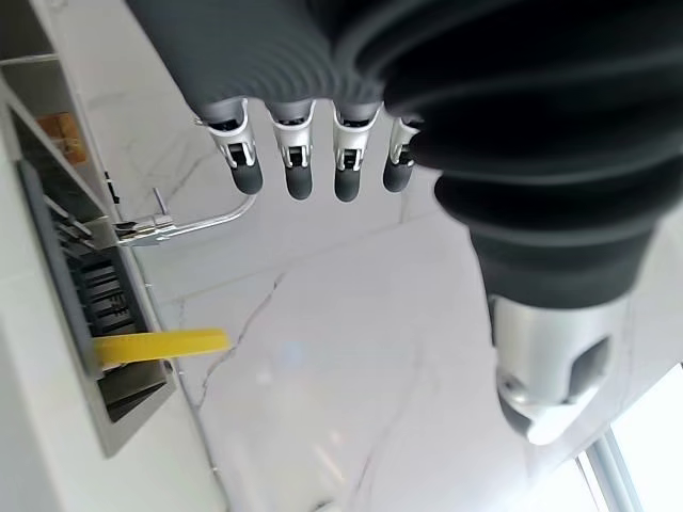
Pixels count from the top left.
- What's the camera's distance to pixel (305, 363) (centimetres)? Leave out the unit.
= 79.0
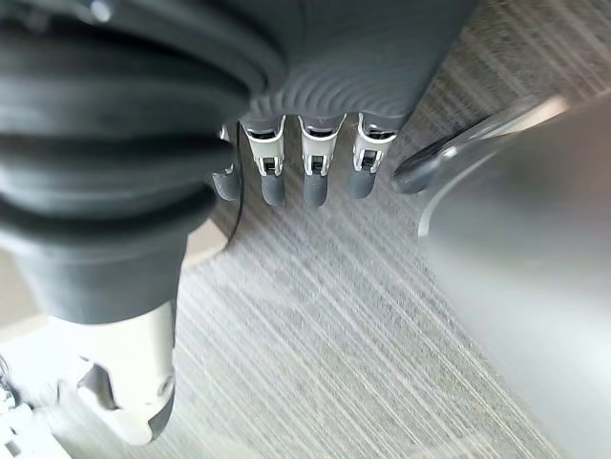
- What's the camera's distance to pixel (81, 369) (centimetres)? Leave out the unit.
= 6.2
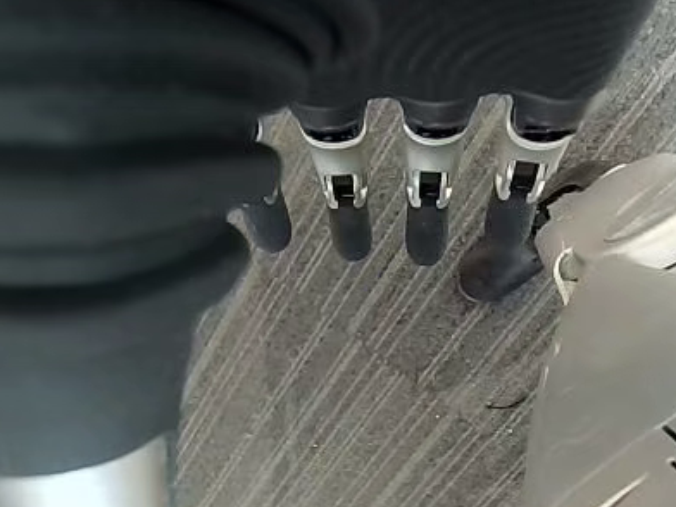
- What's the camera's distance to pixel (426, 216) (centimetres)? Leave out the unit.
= 25.5
